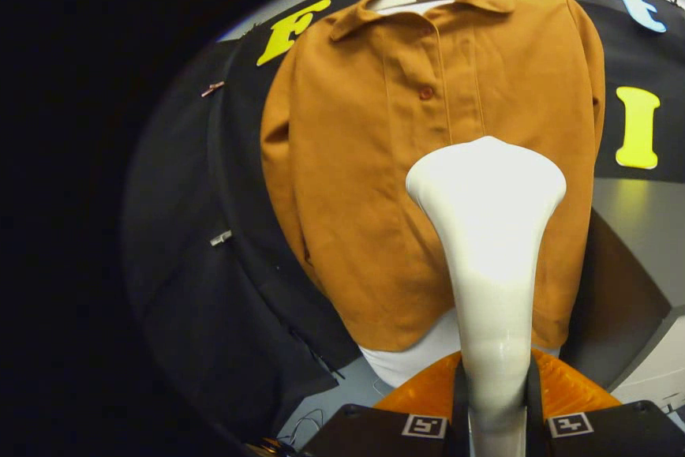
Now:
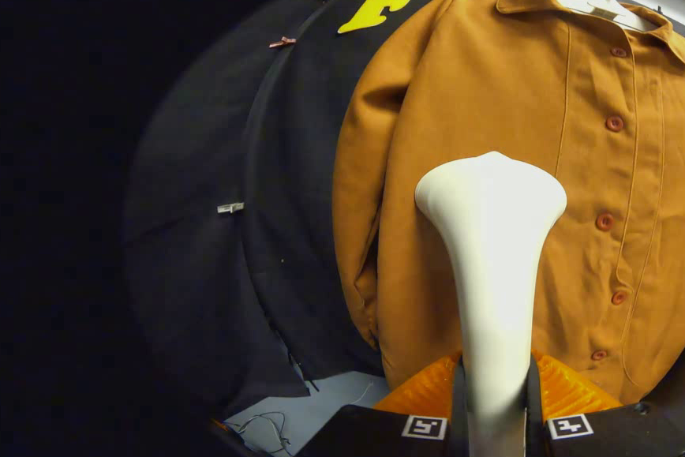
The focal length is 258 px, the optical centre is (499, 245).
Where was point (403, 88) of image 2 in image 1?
[286, 124]
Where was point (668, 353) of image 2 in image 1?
[563, 274]
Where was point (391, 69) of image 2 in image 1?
[276, 113]
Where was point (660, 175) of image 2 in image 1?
[481, 118]
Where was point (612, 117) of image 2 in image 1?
[423, 90]
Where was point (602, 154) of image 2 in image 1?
[421, 120]
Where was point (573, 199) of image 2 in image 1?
[408, 161]
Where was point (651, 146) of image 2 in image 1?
[465, 98]
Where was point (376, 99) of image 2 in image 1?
[272, 137]
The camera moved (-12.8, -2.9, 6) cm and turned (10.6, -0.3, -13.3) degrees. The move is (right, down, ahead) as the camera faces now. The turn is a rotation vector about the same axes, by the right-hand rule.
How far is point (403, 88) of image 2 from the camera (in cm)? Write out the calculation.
Same point in image 1: (286, 124)
Lens distortion: too large to triangulate
Depth: about 16.4 cm
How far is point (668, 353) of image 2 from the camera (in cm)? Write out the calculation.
Same point in image 1: (563, 274)
Lens distortion: too large to triangulate
Depth: about 21.6 cm
